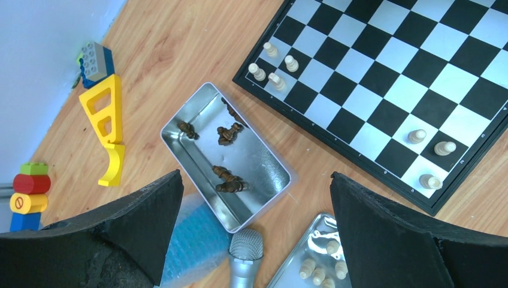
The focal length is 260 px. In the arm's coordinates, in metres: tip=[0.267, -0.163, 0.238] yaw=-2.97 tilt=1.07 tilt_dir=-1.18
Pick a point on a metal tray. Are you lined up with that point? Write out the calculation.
Metal tray: pixel (191, 162)
Where the gripper would land if lowered vertically: (316, 179)
Error right in the image: about -0.192 m
Error up in the image: about 0.025 m
Image right, in the arm's axes = (cos(yaw), sin(yaw)) = (cos(-2.97), sin(-2.97)) = (-0.985, -0.171)
Image up, in the arm's axes = (-sin(yaw), cos(yaw)) = (0.171, -0.985)
Move = error right * image right + error up * image up = -0.192 * (-0.985, -0.171) + 0.025 * (0.171, -0.985) = (0.193, 0.008) m
Goal = tip + move = (0.267, -0.163) + (0.193, 0.008) = (0.460, -0.155) m
Distance to move = sqrt(0.193^2 + 0.008^2) = 0.193 m
Lined up (within 0.02 m)? 0.193 >= 0.02, so no
